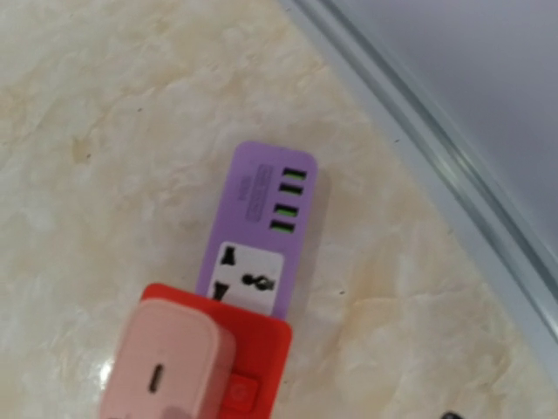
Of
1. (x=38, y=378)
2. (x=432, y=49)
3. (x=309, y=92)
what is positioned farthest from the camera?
(x=309, y=92)

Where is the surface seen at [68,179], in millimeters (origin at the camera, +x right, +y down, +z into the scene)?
(-135, -20, 274)

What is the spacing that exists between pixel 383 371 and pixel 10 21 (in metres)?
0.38

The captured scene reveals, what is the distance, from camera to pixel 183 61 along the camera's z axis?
0.30 m

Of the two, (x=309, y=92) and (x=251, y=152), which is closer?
(x=251, y=152)

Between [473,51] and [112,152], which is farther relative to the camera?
[112,152]

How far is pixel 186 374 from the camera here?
11.5 cm

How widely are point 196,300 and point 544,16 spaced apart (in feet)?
0.70

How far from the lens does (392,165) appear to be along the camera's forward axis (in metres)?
0.28

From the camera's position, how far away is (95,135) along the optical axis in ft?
0.94

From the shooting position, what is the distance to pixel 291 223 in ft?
0.77

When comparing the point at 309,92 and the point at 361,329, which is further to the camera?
the point at 309,92

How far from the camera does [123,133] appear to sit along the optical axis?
0.28 m

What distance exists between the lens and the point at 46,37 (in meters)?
0.31

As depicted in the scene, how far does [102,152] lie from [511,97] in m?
0.26

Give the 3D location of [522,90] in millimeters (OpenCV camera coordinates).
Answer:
(139, -67, 225)

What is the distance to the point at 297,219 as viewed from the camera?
23.4cm

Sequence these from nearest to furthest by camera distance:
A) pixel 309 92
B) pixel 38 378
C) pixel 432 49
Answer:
pixel 38 378 < pixel 432 49 < pixel 309 92

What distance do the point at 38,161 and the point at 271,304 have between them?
18.6 centimetres

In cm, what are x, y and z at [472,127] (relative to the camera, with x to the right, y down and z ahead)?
(12.8, -5.4, 27.2)

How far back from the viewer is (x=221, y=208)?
0.24 metres

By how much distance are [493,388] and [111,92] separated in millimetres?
313

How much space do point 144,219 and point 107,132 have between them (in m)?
0.07
